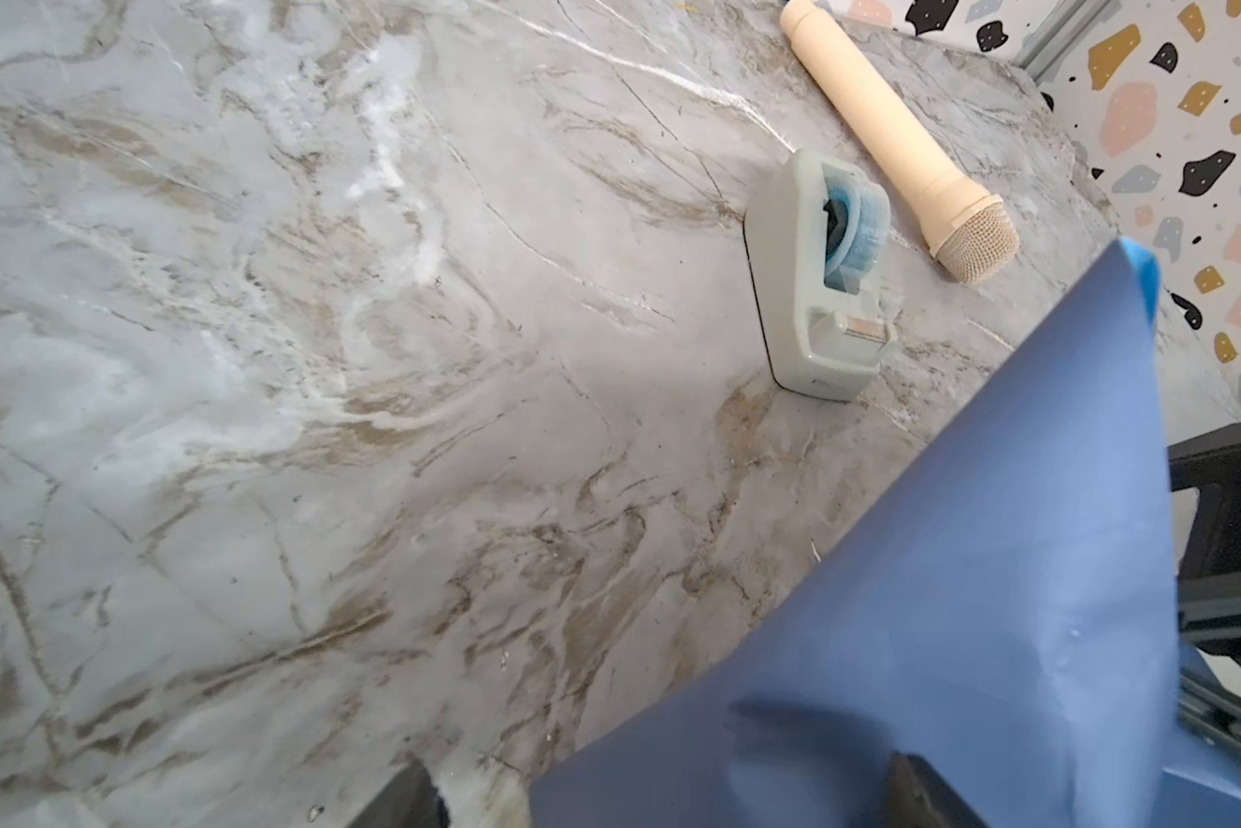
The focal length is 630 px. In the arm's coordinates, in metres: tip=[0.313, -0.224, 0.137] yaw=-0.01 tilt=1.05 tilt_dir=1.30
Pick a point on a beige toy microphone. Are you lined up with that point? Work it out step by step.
Beige toy microphone: pixel (969, 232)
Where the gripper would land if it went straight down: (497, 827)
Gap right in the image: about 0.247 m
Gap up in the image: about 0.300 m
Image right, in the arm's axes = (cos(yaw), sin(yaw)) = (cos(-0.01), sin(-0.01)) = (1.000, -0.010)
Image up, in the arm's axes = (-sin(yaw), cos(yaw)) = (0.010, 1.000)
Move = gap right * image right + gap up * image up = 0.247 * (1.000, -0.010) + 0.300 * (0.010, 1.000) = (0.250, 0.298) m
New position = tip + move = (0.313, -0.224) + (0.250, 0.298) = (0.563, 0.074) m
Length of the move = sqrt(0.250^2 + 0.298^2) = 0.389 m
Lined up (within 0.02 m)? 0.389 >= 0.02, so no
